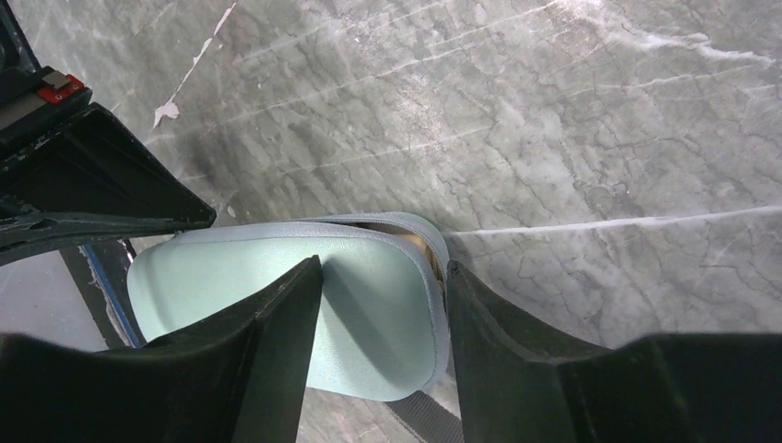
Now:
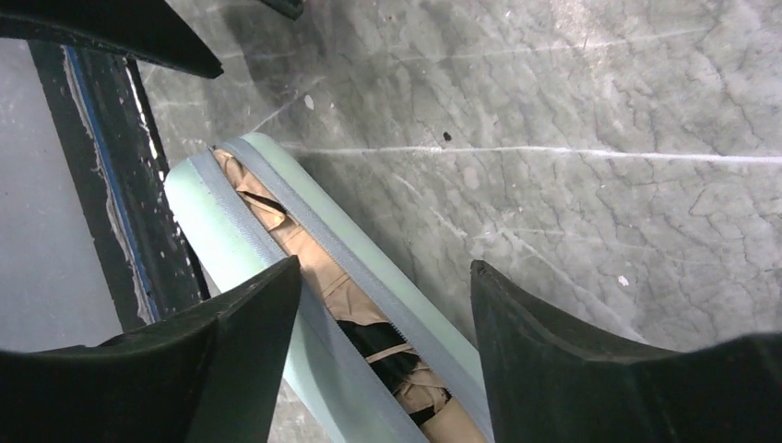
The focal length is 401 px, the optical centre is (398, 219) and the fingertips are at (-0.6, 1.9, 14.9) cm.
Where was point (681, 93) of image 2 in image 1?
[486, 180]
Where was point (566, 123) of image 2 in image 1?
[413, 211]
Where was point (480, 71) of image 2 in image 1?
[343, 176]
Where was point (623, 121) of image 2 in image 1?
[452, 206]
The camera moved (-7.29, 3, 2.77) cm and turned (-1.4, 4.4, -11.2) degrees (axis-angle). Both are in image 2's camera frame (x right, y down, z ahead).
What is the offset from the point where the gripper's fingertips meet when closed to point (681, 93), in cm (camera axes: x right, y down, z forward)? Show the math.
Match in image 1: (486, 180)
Lens distortion: small
Without the rotation = (486, 180) rotated by (1.4, -4.4, 11.2) degrees = (461, 185)
Shift in x = 461 − 681 = -220 px
Pixels from centre = 461 − 398 = 63 px
Depth = (focal length × move right − pixels from centre × move ahead) / shift = (401 × (-7.29) − 63 × 2.77) / (-220) = (-2923.29 − 174.51) / (-220) = -3097.8 / (-220) = 14.1 cm
Right of the camera ≈ 10.1 cm
Down from the camera ≈ -4.5 cm
Offset = (right, down, depth) − fingertips = (10.1, -4.5, 14.1) − (-0.6, 1.9, 14.9) = (10.7, -6.4, -0.8) cm
Between the fingers? no
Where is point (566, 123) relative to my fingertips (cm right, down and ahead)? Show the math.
Match in image 1: (413, 211)
Lens distortion: small
Without the rotation = (413, 211) rotated by (1.4, -4.4, 11.2) degrees = (385, 201)
Shift in x = 385 − 566 = -181 px
Pixels from centre = 385 − 398 = -13 px
Depth = (focal length × move right − pixels from centre × move ahead) / shift = (401 × (-7.29) − (-13) × 2.77) / (-181) = (-2923.29 − (-36.01)) / (-181) = -2887.28 / (-181) = 16.0 cm
Right of the camera = (x − centre x) × depth / focal length = (566 − 398) × 16.0 / 401 = 6.7 cm
Down from the camera = (y − centre y) × depth / focal length = (123 − 219) × 16.0 / 401 = -3.8 cm
Offset = (right, down, depth) − fingertips = (6.7, -3.8, 16.0) − (-0.6, 1.9, 14.9) = (7.3, -5.7, 1.1) cm
Between the fingers? no
